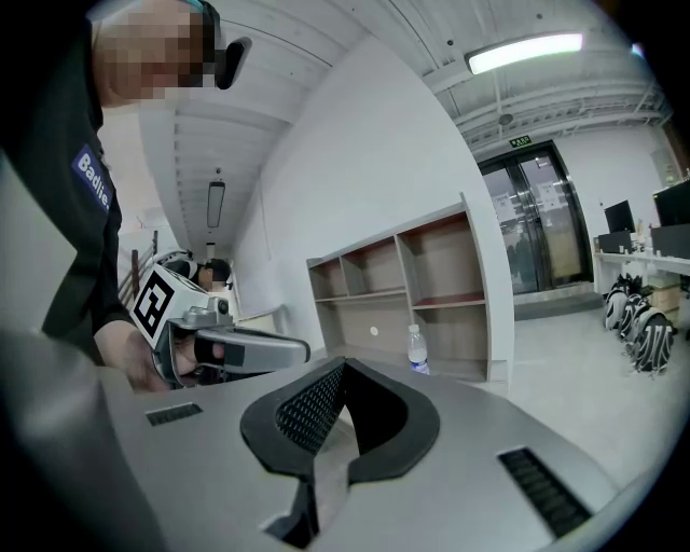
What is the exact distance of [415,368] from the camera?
461 mm

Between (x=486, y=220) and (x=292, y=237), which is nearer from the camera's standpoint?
(x=486, y=220)

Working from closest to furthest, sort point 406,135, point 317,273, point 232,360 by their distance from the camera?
point 232,360
point 406,135
point 317,273

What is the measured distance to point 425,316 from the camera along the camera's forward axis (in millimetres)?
620

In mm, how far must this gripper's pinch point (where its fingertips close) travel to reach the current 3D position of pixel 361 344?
883

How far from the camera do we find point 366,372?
3.23 inches

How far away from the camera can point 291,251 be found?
1.361 m

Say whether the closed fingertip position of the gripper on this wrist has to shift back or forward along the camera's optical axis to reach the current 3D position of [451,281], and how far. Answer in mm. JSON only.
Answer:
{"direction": "forward", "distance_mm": 437}

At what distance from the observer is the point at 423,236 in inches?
23.39

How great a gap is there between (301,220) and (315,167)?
15.85 inches

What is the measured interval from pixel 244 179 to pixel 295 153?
1323 millimetres

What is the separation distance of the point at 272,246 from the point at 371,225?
1296mm

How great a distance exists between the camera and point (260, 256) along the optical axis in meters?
2.007

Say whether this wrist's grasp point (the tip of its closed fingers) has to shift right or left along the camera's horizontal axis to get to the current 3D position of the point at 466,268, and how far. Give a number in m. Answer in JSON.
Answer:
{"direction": "right", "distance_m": 0.428}

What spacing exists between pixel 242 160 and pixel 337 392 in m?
2.515

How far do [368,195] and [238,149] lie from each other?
6.130 ft

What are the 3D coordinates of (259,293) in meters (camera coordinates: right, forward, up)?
(-1.280, 2.231, -0.253)

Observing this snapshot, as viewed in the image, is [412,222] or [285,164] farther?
[285,164]

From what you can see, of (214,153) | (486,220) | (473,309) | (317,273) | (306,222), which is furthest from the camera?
(214,153)

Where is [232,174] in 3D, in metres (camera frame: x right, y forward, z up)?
(-1.550, 1.739, 1.394)

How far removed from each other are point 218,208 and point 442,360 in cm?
283.5

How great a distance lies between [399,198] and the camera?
64.5cm

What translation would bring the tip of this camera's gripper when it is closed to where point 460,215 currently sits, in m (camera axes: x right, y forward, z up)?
(0.352, 0.312, 0.239)

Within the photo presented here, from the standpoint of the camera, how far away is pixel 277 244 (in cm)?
155.9

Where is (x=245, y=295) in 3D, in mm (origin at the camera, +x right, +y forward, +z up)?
(-2088, 3054, -400)

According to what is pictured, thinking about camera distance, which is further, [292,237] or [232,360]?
[292,237]

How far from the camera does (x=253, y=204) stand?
6.779 feet
